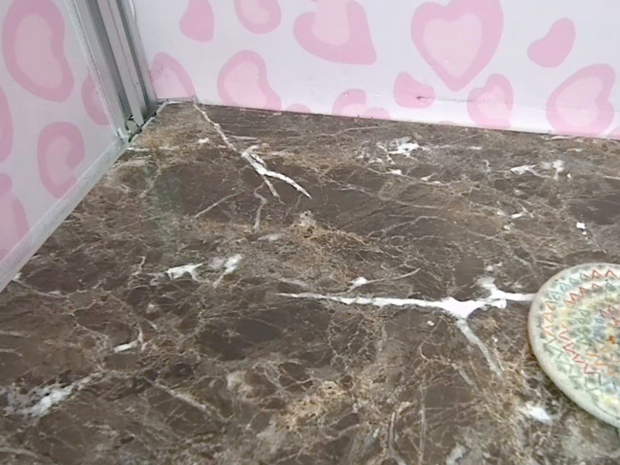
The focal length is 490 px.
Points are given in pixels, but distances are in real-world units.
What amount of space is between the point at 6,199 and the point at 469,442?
0.359 metres

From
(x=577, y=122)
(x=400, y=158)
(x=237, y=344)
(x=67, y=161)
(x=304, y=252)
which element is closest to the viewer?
(x=237, y=344)

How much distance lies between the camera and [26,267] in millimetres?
309

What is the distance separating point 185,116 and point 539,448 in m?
0.366

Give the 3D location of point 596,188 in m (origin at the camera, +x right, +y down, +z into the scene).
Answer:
(0.208, -0.029, 0.334)

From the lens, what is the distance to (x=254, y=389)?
0.231 metres

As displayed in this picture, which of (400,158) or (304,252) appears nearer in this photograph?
(304,252)

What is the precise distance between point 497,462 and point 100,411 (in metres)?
0.179

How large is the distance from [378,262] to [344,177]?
91 millimetres

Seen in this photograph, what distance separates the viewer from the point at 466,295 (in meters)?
0.266

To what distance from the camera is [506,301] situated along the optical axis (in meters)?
0.261

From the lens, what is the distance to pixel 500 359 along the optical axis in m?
0.232

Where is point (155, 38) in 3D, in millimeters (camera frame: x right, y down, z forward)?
(-133, -158, 476)

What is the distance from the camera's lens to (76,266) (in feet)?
1.009

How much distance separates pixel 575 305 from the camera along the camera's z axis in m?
0.246

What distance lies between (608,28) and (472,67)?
0.107m

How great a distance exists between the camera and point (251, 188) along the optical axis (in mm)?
357

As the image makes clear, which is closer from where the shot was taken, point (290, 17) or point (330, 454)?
point (330, 454)

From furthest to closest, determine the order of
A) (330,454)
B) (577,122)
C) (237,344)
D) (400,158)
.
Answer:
(577,122), (400,158), (237,344), (330,454)

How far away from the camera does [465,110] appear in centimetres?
43.5

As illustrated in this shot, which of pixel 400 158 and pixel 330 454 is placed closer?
pixel 330 454

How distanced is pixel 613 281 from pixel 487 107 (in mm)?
219

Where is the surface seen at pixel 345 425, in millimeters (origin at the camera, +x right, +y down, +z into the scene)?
(17, 82, 213)
